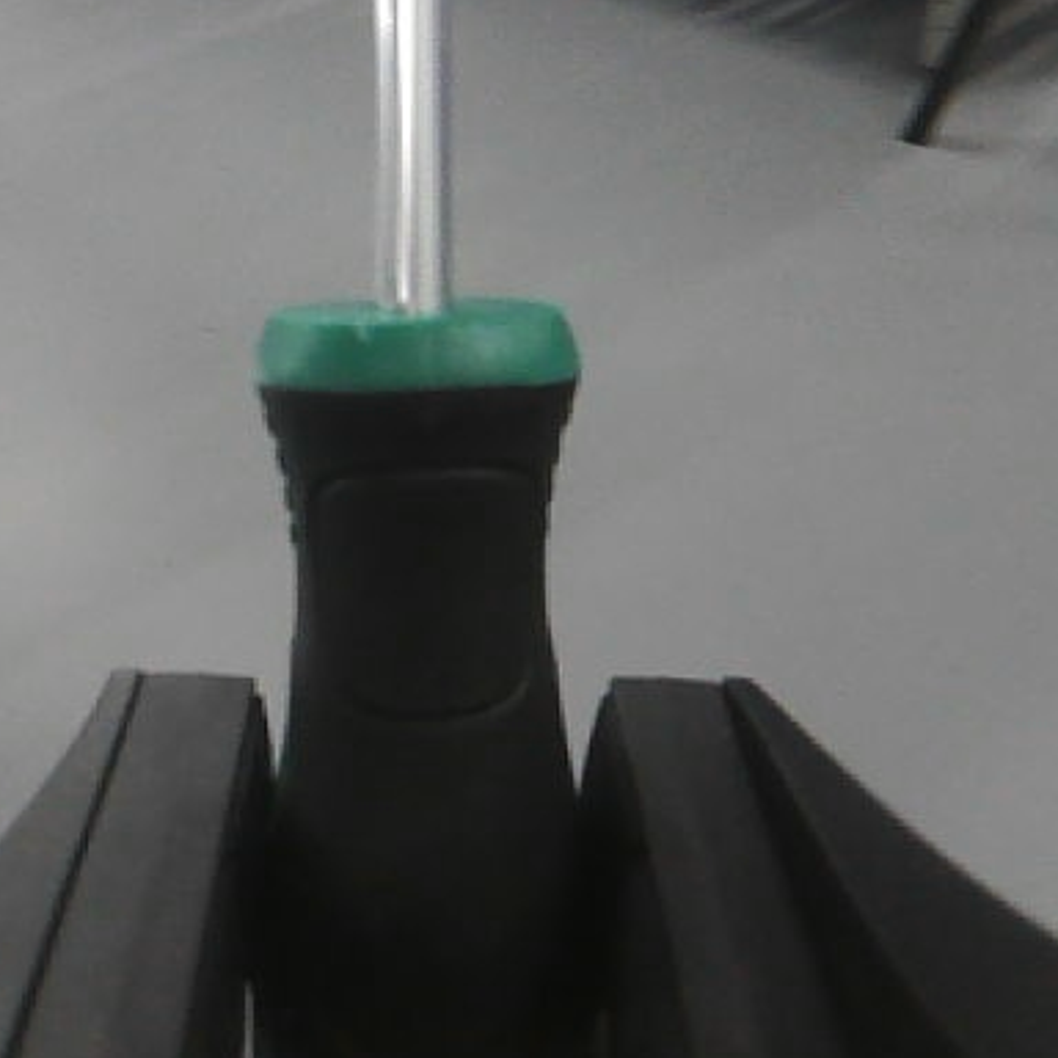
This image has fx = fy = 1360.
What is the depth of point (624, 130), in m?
2.39
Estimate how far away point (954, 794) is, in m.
1.30
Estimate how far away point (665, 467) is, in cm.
169.8
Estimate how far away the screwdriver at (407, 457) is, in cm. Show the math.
Actual span ≈ 2.0 cm
Endpoints: (279, 457), (555, 457)
Span in the image = 555 − 279 = 276 px
Depth = focal length × actual span / span in the image = 1360 × 2.0 / 276 = 9.9 cm
